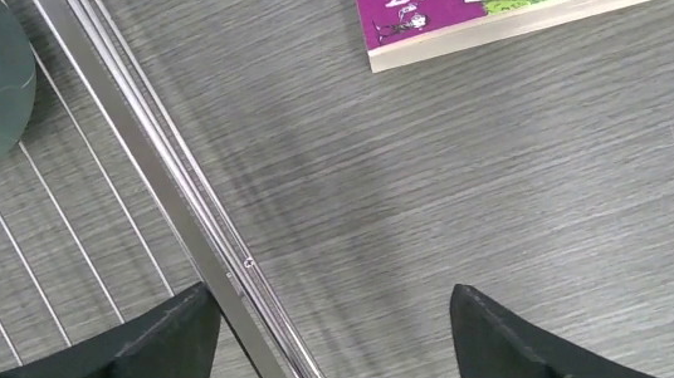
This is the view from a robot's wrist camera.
Operator: State which way the dish rack seen at 102,201 must move sideways for it to be horizontally centred in the photo.
Robot: right
Operator: Would 9 in of travel straight ahead put the fingertips further forward than the dish rack seen at 102,201? Return a boolean.
Robot: true
